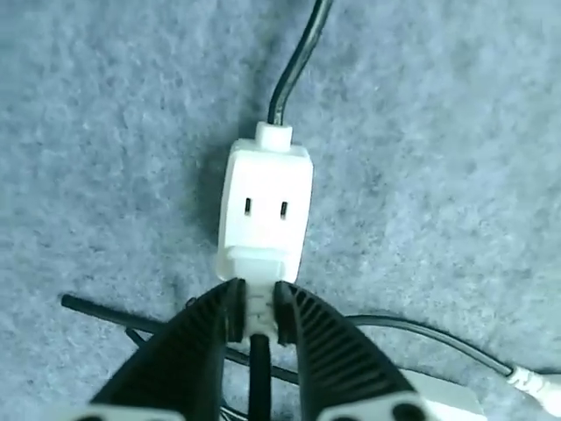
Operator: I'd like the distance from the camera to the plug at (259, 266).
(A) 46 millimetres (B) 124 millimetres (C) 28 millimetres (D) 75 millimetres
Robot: B
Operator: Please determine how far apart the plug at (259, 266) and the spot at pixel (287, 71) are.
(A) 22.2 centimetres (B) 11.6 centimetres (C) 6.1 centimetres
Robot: C
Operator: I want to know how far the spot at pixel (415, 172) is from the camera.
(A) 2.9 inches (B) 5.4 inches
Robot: B
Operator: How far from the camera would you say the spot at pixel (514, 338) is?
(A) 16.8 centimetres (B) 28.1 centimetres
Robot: A
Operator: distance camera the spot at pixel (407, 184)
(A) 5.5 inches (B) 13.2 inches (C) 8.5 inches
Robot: A
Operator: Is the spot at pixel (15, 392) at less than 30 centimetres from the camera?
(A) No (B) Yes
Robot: B
